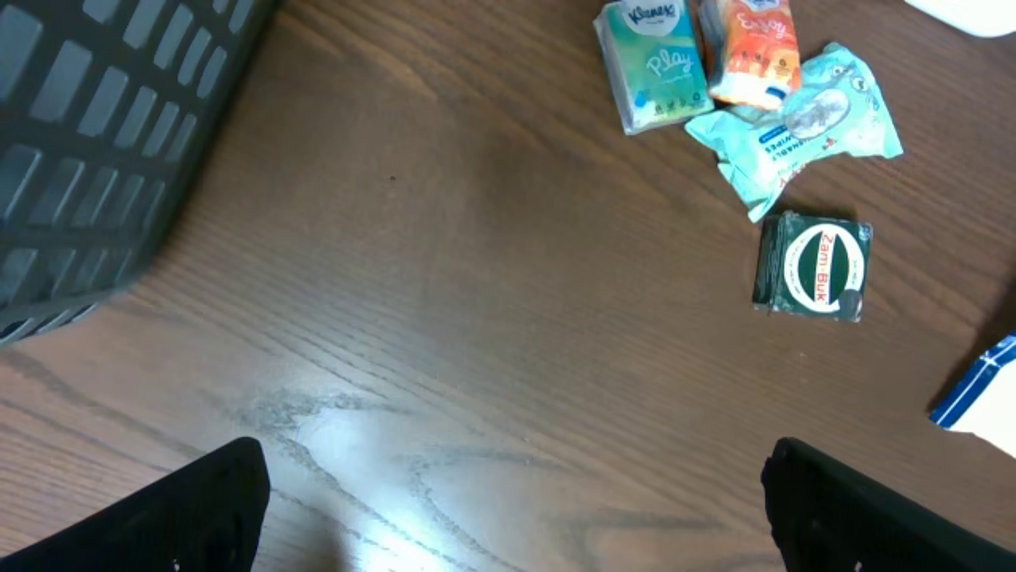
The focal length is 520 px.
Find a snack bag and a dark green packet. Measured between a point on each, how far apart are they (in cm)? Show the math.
Snack bag: pixel (750, 32), depth ≈ 28.8 cm
Dark green packet: pixel (813, 248), depth ≈ 32.2 cm
Gap in the image plane ≈ 13.1 cm
Depth gap = 32.2 - 28.8 = 3.4 cm
Distance = √(gap in the image plane² + depth gap²) = √(13.1² + 3.4²) = 13.5 cm
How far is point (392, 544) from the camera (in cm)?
31.9
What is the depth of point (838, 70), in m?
0.316
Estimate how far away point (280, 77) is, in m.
0.302
